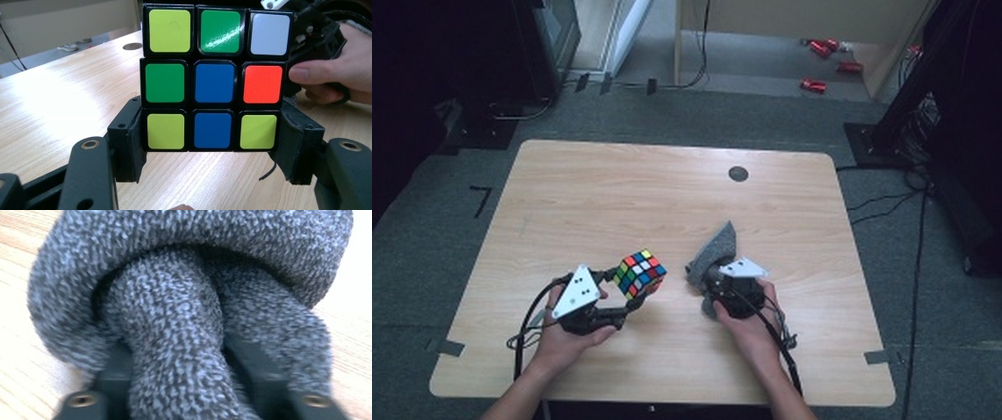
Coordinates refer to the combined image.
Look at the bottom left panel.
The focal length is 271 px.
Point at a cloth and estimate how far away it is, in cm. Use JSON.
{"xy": [178, 397], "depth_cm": 6.4}
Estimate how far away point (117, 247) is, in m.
0.07
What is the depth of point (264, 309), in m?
0.09
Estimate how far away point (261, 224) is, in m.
0.07
